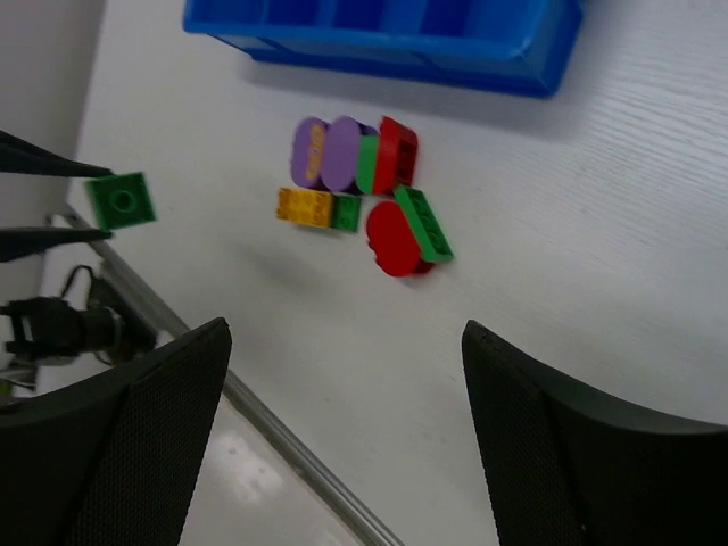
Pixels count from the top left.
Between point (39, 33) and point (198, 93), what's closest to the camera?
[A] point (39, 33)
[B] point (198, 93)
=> [B] point (198, 93)
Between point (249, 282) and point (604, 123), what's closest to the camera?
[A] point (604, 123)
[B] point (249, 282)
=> [A] point (604, 123)
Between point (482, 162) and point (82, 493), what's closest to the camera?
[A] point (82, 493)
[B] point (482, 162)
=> [A] point (82, 493)
